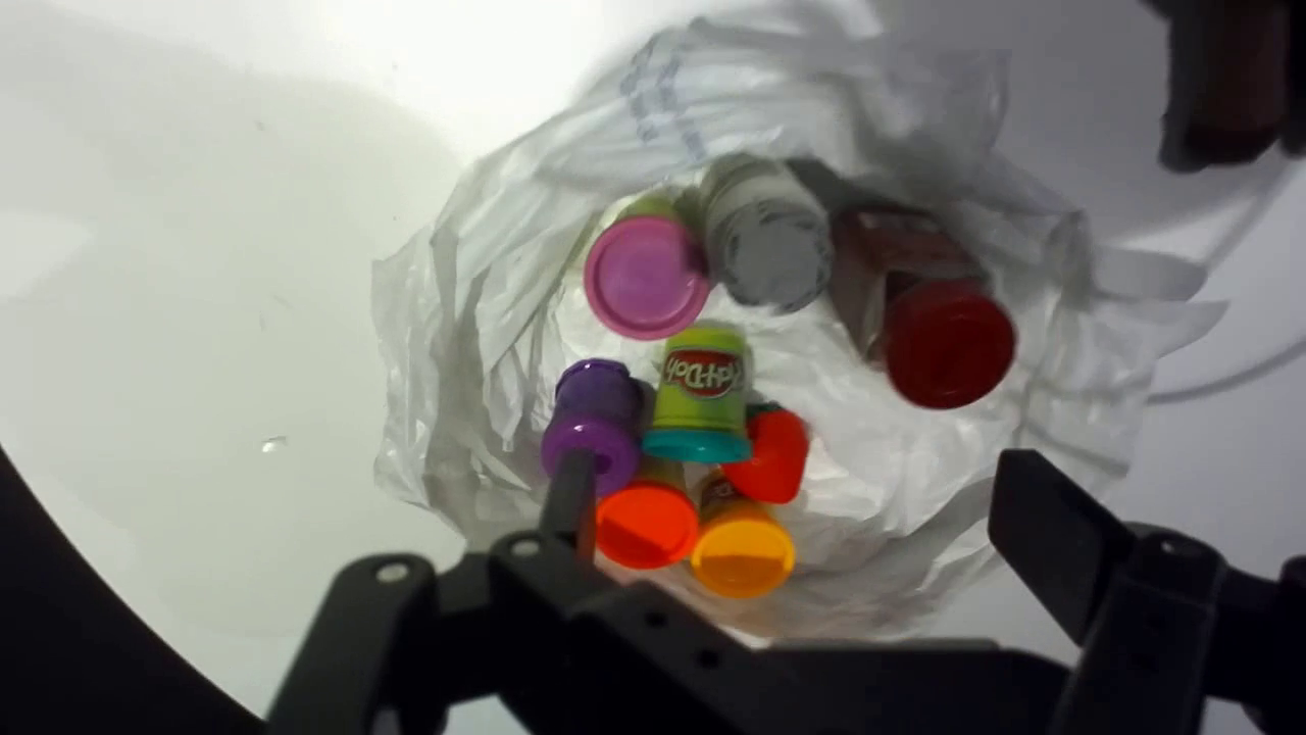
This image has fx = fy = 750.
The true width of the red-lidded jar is 51 mm.
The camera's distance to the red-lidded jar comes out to 251 mm.
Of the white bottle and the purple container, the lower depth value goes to the white bottle.
